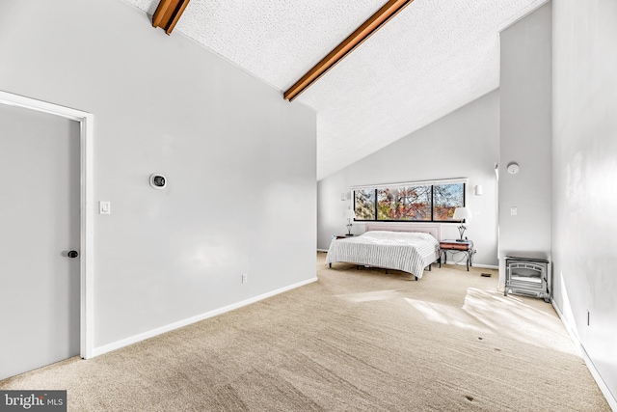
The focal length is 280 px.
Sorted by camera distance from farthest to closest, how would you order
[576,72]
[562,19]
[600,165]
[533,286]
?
[533,286] → [562,19] → [576,72] → [600,165]

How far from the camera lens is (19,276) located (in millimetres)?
2062

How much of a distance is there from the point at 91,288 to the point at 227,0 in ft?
9.43

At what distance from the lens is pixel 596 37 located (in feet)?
6.63

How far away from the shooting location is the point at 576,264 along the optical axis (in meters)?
2.54

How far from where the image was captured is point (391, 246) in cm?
513

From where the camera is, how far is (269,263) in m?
3.98

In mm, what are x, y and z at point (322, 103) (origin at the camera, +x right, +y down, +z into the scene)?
(239, -1746, 4715)

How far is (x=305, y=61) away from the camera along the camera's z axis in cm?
374

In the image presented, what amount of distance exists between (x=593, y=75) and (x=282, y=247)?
3.69m

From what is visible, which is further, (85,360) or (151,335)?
(151,335)

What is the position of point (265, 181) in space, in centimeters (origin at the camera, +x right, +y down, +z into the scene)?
(-61, -34, 394)

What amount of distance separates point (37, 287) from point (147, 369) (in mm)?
1070

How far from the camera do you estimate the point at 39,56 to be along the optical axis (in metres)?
2.07

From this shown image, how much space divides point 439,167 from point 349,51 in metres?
4.08

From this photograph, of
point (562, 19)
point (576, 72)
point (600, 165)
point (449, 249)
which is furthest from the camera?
point (449, 249)

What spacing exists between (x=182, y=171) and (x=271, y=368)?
2114 millimetres

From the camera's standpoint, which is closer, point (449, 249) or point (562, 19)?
point (562, 19)

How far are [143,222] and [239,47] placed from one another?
2.26 meters

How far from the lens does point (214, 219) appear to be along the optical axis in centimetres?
326

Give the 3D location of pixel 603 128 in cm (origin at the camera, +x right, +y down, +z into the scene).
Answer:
(200, -52, 188)

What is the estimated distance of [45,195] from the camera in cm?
219
